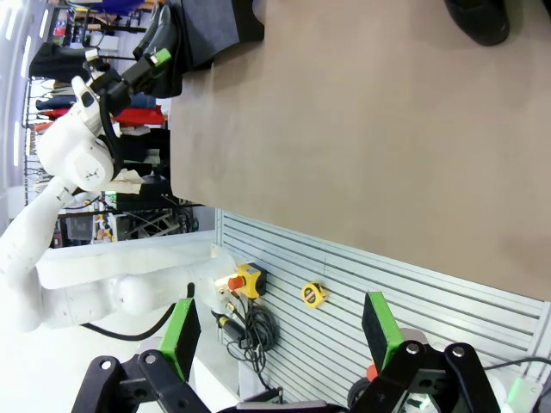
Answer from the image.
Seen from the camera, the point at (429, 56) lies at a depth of 33.4 centimetres.
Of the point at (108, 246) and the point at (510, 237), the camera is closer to the point at (510, 237).
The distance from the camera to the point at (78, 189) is 61.1 centimetres.
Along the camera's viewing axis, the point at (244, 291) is 87.6 centimetres out.
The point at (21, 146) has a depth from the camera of 396.2 centimetres.
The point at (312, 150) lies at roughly 51.8 centimetres from the camera.
